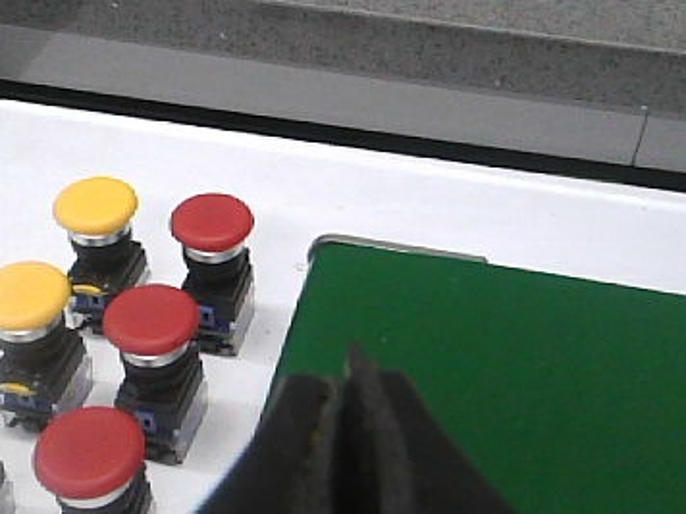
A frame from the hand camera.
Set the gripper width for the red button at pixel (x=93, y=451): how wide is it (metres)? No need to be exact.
0.04 metres
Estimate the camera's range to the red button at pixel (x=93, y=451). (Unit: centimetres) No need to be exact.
34 centimetres
